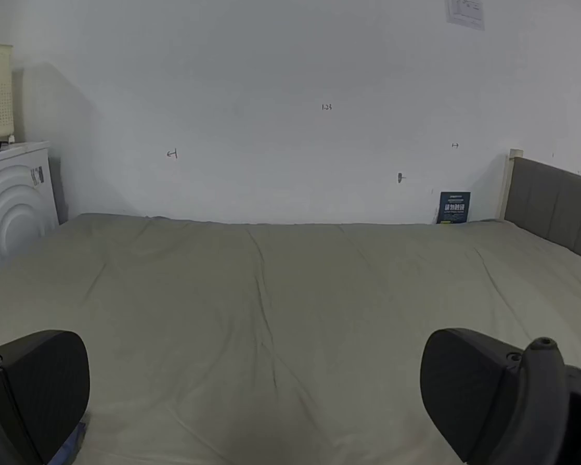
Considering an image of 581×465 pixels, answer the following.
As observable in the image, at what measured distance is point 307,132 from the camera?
1.136 metres

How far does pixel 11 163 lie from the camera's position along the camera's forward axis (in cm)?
76.2

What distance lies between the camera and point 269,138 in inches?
44.83

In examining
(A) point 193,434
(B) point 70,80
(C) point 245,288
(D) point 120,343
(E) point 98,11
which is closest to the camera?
(A) point 193,434

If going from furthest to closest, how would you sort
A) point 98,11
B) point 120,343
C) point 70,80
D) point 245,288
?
point 70,80 > point 98,11 > point 245,288 > point 120,343

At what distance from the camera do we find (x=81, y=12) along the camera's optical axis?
851 millimetres

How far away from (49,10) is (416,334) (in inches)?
76.48

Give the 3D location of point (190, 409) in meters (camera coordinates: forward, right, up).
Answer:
(0.405, -0.149, -0.289)

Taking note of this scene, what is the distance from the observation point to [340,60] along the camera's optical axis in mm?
1030

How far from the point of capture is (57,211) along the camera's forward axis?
122.0 cm

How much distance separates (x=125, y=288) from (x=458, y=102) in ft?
4.725

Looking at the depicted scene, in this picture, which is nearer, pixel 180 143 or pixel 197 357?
pixel 197 357

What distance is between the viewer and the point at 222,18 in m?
0.939

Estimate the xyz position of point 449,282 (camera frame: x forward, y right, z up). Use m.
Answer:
(0.766, 0.450, -0.153)

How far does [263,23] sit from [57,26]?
102.7 centimetres

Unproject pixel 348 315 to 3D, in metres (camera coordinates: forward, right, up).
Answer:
(0.654, 0.132, -0.191)

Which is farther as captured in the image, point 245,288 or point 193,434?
point 245,288

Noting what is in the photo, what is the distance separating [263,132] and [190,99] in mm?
338

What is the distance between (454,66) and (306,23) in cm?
68.2

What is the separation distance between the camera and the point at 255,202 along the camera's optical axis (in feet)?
4.054

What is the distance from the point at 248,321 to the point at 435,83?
3.867 ft

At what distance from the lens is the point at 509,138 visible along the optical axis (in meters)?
1.172
